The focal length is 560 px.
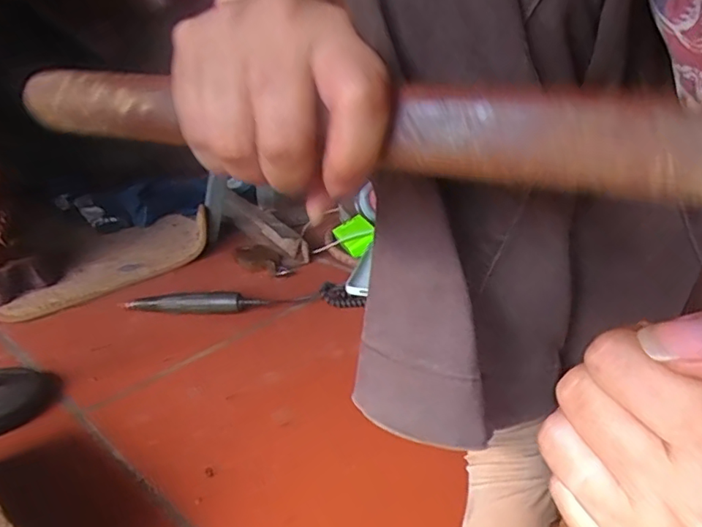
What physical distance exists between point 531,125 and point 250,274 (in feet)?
2.426

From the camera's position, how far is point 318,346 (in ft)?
2.180

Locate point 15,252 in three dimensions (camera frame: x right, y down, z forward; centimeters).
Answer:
(-50.3, -1.7, 85.9)

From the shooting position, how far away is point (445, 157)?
0.595 ft

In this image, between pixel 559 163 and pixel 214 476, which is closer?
pixel 559 163

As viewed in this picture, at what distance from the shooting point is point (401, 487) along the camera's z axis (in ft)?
1.543

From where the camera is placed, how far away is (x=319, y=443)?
504 mm

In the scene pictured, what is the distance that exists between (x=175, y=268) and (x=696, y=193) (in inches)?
33.48

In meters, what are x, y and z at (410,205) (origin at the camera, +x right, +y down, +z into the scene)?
(0.029, -0.028, 0.265)

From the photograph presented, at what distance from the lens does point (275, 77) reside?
7.62 inches

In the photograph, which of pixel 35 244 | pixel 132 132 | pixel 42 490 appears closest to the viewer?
pixel 132 132

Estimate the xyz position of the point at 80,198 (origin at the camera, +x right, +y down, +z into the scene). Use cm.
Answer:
(-54.8, -13.1, 115.2)

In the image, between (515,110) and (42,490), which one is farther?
(42,490)

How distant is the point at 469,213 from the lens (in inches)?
10.88

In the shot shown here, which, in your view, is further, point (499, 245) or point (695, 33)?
point (499, 245)

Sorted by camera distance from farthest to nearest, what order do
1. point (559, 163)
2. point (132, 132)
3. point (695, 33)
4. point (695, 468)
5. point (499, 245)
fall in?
point (499, 245) > point (132, 132) > point (695, 33) > point (559, 163) > point (695, 468)

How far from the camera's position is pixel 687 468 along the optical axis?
14.1cm

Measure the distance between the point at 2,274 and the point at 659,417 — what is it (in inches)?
35.21

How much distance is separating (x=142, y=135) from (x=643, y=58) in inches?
9.14

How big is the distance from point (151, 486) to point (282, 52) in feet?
1.361

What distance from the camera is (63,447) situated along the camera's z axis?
527 millimetres

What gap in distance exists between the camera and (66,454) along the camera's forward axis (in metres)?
0.516

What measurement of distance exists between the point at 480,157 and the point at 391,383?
15.5cm
